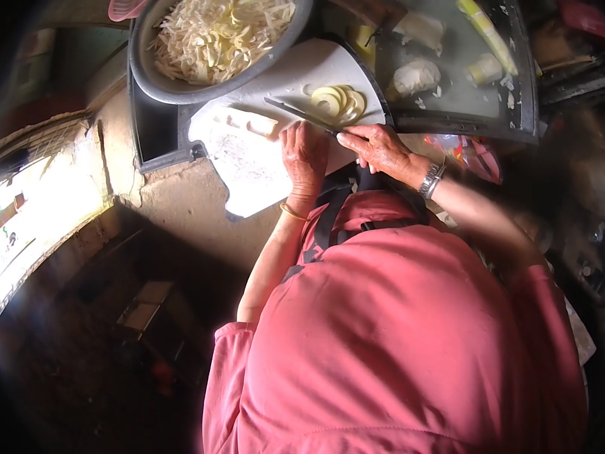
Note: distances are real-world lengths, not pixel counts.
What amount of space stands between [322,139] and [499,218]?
1.025 feet

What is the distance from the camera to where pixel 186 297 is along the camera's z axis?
4.952 feet

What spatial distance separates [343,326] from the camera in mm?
160

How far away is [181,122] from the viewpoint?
1.547 ft

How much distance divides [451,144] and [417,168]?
78.0 cm

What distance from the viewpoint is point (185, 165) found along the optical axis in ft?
4.14

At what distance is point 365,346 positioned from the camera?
0.14 meters

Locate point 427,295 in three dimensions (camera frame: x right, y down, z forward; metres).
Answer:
(0.090, 0.050, 0.146)

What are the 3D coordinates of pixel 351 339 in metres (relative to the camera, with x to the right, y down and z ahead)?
(0.034, 0.081, 0.150)

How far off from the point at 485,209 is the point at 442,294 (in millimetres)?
176

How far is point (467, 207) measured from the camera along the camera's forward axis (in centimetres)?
24.3

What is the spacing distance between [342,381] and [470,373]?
3.39 inches

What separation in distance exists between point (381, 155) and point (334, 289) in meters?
0.22

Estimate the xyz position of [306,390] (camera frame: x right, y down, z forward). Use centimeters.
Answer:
(0.0, 11.5, 13.5)

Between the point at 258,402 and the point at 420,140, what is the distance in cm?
129.6

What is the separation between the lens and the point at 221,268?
150.2 centimetres

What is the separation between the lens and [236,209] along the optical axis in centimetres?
49.8

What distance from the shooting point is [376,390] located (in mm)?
116
